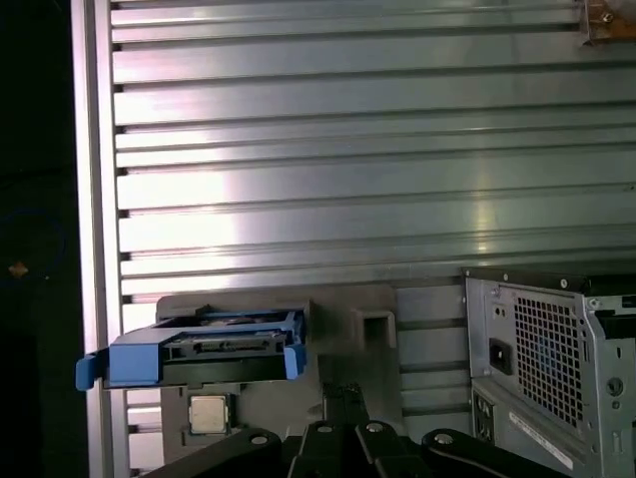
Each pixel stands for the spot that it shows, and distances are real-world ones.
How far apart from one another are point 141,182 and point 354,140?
0.669 ft

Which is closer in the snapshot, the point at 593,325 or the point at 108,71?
the point at 593,325

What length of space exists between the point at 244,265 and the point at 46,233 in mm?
1090

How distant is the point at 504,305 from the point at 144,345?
262mm

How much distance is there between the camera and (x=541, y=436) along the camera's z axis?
9.36 inches

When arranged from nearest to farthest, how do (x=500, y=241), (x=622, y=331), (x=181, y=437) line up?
(x=622, y=331), (x=181, y=437), (x=500, y=241)

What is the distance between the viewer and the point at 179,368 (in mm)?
210

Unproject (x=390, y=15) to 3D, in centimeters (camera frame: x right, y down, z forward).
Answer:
(6.9, -21.4, 37.9)

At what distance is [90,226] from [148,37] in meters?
0.19

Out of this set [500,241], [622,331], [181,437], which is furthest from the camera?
[500,241]

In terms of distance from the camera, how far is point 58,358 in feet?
3.77

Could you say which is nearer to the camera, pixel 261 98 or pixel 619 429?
pixel 619 429

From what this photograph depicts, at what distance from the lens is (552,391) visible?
0.24m

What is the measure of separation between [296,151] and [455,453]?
31.2 cm

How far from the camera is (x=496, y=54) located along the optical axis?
1.245 ft

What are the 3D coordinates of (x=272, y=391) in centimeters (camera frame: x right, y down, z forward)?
(-4.1, 13.8, 35.7)

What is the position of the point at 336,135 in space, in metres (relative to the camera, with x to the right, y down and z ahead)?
(0.017, -0.097, 0.375)

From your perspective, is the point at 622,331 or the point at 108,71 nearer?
the point at 622,331

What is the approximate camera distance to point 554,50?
380mm

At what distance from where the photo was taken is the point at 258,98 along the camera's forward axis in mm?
376

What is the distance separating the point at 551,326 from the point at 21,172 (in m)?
1.42

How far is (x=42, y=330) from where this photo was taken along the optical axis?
1152mm

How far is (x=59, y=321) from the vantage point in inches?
45.45
